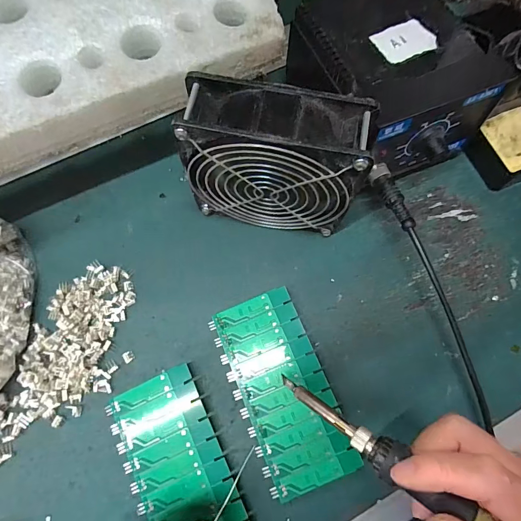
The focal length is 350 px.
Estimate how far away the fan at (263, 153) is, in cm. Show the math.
Opposite edges: (172, 130), (374, 162)
Actual size ≈ 14.8 cm
Apparent size = √((374 - 172)² + (162 - 130)²) = 205 px
Distance = focal length · actual size / apparent size = 350 · 14.8 / 205 = 25.3 cm
